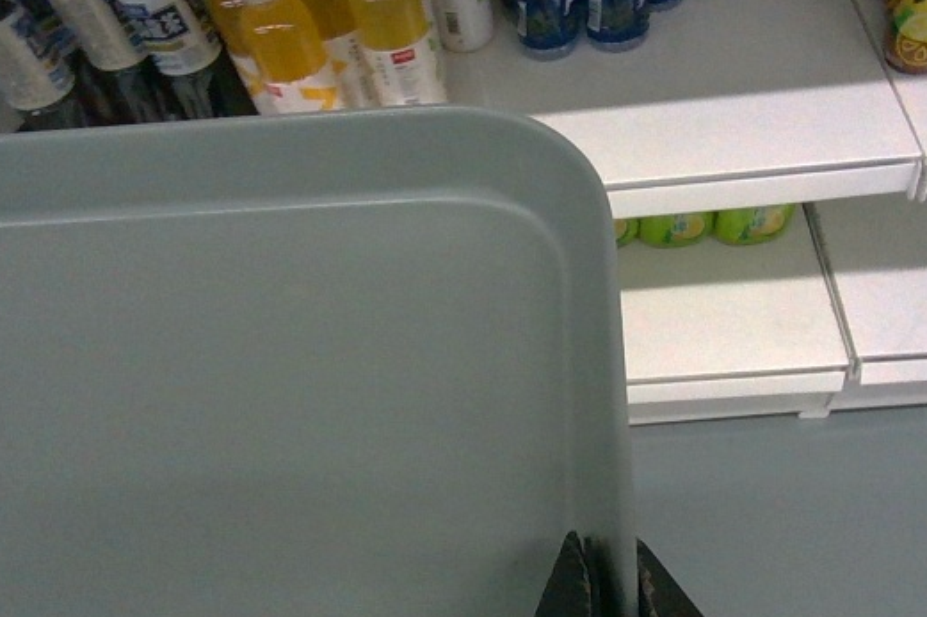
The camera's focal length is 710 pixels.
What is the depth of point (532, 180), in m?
0.140
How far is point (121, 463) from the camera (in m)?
0.119
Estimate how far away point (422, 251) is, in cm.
13.7
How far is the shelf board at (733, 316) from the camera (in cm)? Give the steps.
Physical size: about 22.3 cm
Edges: (728, 246), (741, 413)
Size in the image = sqrt((741 - 728)^2 + (413 - 246)^2) = 168 px
Distance from the camera = focal length * physical size / size in the image = 710 * 22.3 / 168 = 94.2 cm
